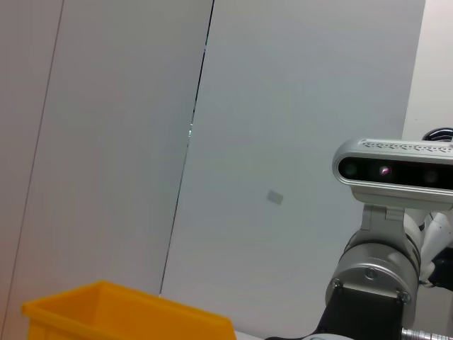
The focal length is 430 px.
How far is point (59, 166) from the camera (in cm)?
54.1
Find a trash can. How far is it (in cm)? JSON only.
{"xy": [121, 312], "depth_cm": 54.6}
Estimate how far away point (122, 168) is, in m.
0.671
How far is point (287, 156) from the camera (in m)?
0.819
